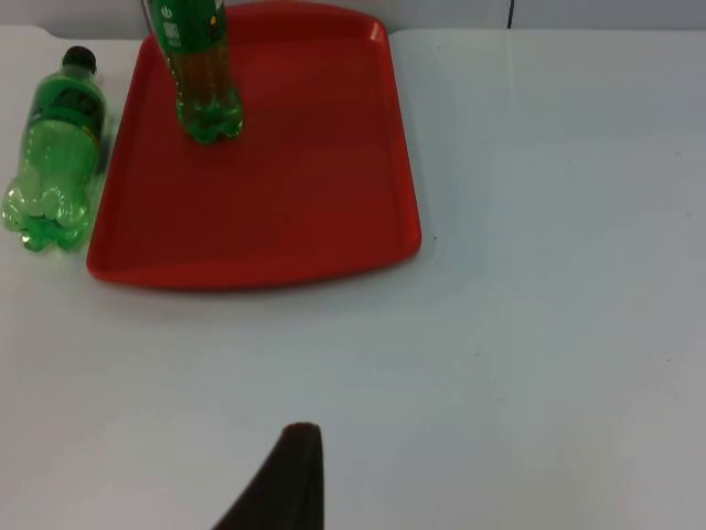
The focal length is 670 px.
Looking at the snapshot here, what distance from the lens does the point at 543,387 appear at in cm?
43.8

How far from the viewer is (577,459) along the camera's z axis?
405 millimetres

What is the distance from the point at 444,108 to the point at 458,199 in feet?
0.410

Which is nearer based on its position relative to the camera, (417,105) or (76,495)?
(76,495)

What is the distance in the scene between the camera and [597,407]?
0.427 metres

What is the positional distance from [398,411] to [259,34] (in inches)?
18.22

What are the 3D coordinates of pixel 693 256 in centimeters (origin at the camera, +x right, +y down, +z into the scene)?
(25.4, -2.1, 50.5)

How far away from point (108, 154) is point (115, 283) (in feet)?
0.526

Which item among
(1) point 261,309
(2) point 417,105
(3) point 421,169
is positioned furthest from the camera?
(2) point 417,105

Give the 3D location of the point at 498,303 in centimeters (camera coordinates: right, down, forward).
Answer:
(10.5, 1.3, 48.4)

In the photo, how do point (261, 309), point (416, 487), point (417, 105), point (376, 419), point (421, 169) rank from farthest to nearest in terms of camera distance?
point (417, 105) > point (421, 169) > point (261, 309) > point (376, 419) > point (416, 487)

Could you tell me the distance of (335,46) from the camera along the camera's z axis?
27.84 inches

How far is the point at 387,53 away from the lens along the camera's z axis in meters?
0.682

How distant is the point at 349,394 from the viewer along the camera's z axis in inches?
17.32

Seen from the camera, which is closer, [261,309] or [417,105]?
[261,309]

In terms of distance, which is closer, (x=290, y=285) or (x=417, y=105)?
(x=290, y=285)

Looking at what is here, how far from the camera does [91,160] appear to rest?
561mm

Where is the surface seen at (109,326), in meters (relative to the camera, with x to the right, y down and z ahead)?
(-0.173, 0.030, 0.485)

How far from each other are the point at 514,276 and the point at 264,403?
0.206 m

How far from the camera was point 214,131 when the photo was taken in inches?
23.61

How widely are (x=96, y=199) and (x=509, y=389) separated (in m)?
0.370

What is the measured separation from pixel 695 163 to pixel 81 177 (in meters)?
0.507

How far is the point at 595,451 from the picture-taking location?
0.408 metres
